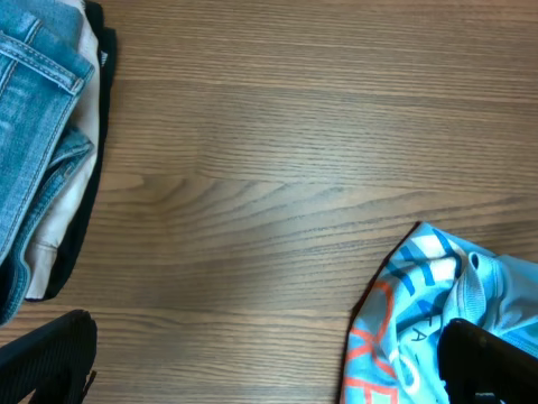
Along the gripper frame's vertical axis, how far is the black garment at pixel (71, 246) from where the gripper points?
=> 3.9 inches down
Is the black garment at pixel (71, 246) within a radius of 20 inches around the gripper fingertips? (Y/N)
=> Y
